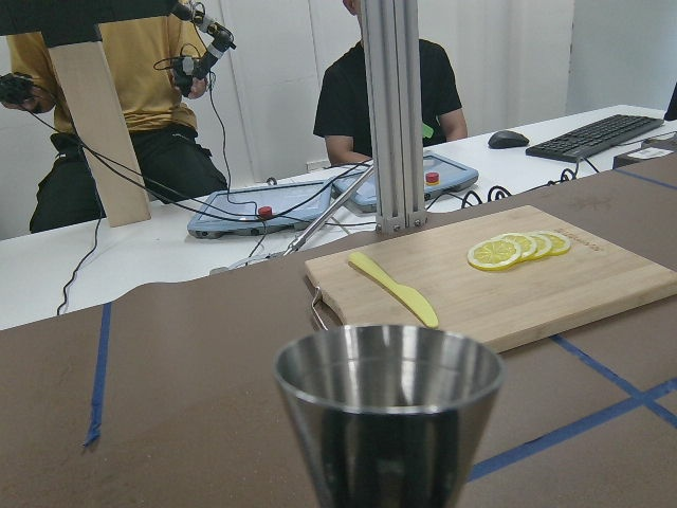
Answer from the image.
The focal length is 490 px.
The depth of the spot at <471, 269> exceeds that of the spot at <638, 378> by 15.0cm.
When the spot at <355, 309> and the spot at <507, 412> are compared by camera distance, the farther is the spot at <355, 309>.
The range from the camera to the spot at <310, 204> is 104.0cm.
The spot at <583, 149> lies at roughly 121.0cm from the camera.
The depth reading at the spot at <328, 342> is 20.1cm.
